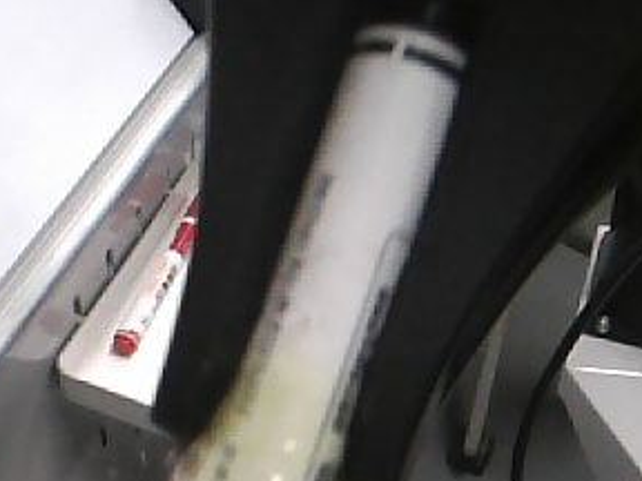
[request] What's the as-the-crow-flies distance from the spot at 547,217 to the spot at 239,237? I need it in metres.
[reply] 0.031 metres
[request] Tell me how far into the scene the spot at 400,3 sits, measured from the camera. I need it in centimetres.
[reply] 11.8 centimetres
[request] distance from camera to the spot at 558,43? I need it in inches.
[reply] 4.3 inches
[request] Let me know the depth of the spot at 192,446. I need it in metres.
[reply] 0.111 metres
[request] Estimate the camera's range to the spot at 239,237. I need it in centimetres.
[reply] 11.2 centimetres
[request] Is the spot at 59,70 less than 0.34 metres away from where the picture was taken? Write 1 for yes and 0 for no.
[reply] 0
